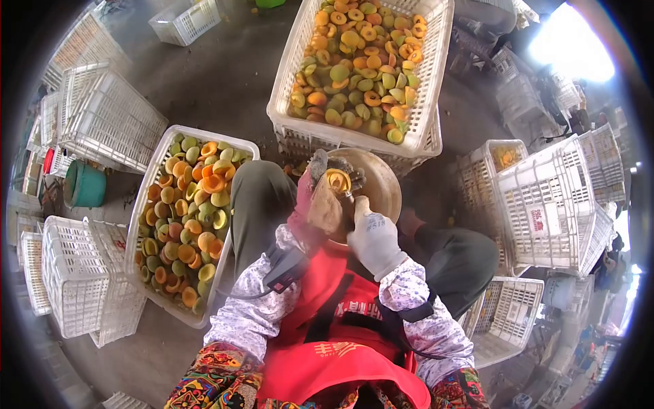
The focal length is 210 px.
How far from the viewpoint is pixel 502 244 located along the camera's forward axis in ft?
1.820

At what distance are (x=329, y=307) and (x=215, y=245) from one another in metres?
0.310

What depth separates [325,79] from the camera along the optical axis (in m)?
0.500

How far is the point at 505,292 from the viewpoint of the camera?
0.731m

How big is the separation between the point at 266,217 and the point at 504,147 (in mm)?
902

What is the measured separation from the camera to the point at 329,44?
438mm

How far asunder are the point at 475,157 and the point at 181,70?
1.428 m

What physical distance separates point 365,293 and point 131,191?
3.496 ft

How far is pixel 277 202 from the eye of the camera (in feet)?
1.142

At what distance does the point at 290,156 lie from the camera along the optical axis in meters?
0.756

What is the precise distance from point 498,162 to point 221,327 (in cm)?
94.5

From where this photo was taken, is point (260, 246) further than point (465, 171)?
No

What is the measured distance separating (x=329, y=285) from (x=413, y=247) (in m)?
0.331

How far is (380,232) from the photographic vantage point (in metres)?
0.301

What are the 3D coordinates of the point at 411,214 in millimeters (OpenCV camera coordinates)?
(317, -4, 734)

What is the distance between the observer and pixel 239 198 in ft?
1.102

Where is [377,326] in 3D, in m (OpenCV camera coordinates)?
(0.098, 0.210, 0.352)

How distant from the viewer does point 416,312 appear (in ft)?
0.851

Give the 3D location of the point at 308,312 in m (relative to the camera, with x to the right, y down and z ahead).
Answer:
(-0.031, 0.175, 0.350)
